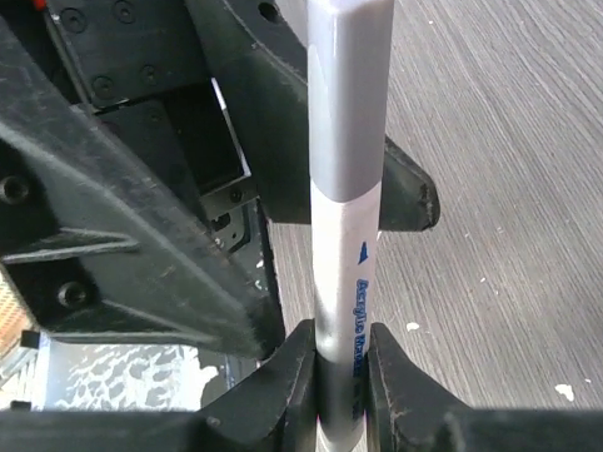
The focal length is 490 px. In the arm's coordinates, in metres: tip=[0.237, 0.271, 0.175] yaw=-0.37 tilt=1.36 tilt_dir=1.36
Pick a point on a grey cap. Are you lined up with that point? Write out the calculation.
Grey cap: at (349, 13)
Where the gripper would land if lowered vertically: (342, 331)
Error right in the picture ≈ 0.063 m
Error up in the picture ≈ 0.010 m
Picture right, in the arm's axes = (cos(yaw), sin(yaw)) = (cos(-0.37), sin(-0.37)) = (0.932, -0.362)
Picture up, in the arm's axes = (-sin(yaw), cos(yaw)) = (0.362, 0.932)
Move = error right · picture right + error up · picture up = 0.063 · (0.932, -0.362) + 0.010 · (0.362, 0.932) = (0.062, -0.013) m
Target = tip + move = (0.237, 0.271) + (0.062, -0.013) = (0.299, 0.258) m
Length of the move = √(0.062² + (-0.013)²) = 0.063 m
Lined up (within 0.02 m)? 0.063 ≥ 0.02, so no
